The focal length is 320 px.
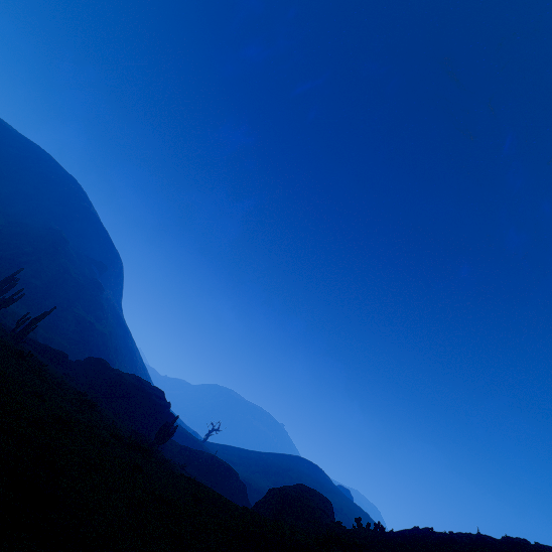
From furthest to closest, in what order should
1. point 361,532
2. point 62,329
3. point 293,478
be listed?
1. point 293,478
2. point 62,329
3. point 361,532

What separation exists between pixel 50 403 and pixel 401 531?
13.1 m

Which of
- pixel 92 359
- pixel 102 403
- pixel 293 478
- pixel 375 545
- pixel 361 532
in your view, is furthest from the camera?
pixel 293 478

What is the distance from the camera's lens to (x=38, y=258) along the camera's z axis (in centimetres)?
7244

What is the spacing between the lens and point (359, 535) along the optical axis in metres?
12.9

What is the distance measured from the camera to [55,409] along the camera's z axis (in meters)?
10.1

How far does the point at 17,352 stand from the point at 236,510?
14082 mm

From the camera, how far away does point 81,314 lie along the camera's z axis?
71.5 meters

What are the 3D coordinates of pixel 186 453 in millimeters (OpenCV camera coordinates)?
(-12243, 24685, 46150)

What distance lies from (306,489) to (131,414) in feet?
68.8

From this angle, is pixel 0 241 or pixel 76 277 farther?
pixel 76 277

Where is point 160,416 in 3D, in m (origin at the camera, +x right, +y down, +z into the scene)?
(-13.80, 16.93, 40.07)

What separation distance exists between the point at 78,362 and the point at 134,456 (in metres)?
35.3

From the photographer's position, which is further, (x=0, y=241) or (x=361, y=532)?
(x=0, y=241)

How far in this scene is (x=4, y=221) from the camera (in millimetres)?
74700

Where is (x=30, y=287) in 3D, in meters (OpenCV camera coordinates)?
(-48.31, 2.20, 65.92)

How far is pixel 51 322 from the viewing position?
2551 inches

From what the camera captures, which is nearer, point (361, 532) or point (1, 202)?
point (361, 532)

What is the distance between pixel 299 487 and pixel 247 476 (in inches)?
2063

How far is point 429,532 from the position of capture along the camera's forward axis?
38.7ft

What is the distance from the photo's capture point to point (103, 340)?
74.3m

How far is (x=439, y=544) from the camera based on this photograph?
10.5 m

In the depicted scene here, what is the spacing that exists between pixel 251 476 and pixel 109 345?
43610 millimetres
